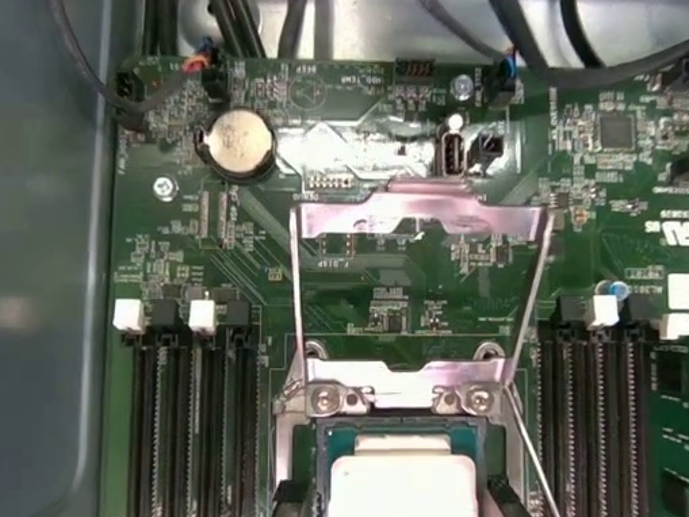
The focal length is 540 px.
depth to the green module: 15 cm
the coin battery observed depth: 17 cm
